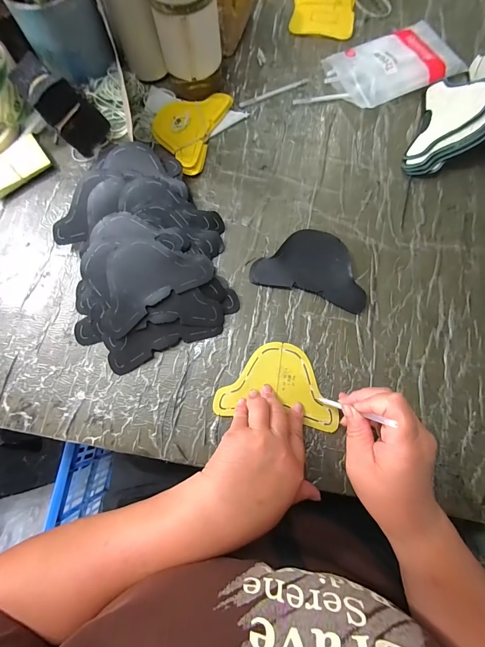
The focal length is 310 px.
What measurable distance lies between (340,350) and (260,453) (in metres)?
0.158

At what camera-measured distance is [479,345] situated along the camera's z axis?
35.4 centimetres

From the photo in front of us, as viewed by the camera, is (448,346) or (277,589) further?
(448,346)

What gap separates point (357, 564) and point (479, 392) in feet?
0.729

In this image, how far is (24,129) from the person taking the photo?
1.494ft

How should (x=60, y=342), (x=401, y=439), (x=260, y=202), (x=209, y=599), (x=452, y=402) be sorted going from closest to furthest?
(x=209, y=599), (x=401, y=439), (x=452, y=402), (x=60, y=342), (x=260, y=202)

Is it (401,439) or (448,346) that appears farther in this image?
(448,346)

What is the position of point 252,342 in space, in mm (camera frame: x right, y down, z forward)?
(12, 23, 366)

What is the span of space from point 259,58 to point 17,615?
695mm

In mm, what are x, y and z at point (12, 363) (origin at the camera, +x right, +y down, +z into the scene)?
(-275, 48, 368)

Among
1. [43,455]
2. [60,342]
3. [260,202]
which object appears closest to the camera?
[60,342]

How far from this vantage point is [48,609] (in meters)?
0.225

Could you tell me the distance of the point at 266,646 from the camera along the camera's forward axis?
0.187 metres

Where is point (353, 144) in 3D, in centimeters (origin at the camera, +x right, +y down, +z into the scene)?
(15.6, -25.1, 43.2)

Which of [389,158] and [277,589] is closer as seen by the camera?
[277,589]

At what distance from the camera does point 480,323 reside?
0.361 metres

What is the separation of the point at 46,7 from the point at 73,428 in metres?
0.508

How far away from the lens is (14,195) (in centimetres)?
42.8

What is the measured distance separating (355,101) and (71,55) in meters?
0.401

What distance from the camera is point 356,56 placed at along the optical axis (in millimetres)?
443

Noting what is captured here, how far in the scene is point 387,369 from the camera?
35.1cm

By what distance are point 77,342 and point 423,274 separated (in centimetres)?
43.1

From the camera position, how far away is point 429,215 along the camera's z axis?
39.8 centimetres
